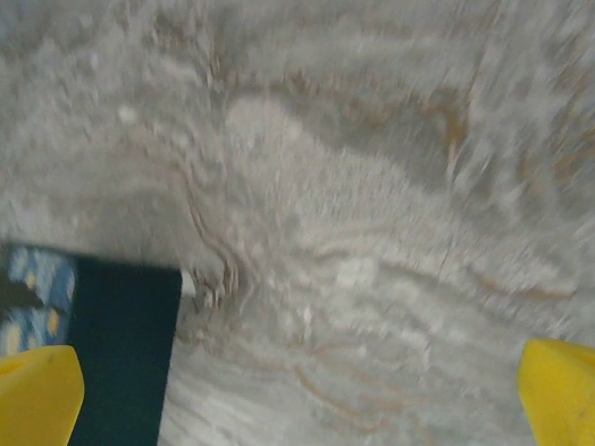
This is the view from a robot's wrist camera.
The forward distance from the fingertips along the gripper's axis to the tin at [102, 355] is 125 mm.
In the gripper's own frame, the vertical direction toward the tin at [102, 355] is down.
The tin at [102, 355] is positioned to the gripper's left.
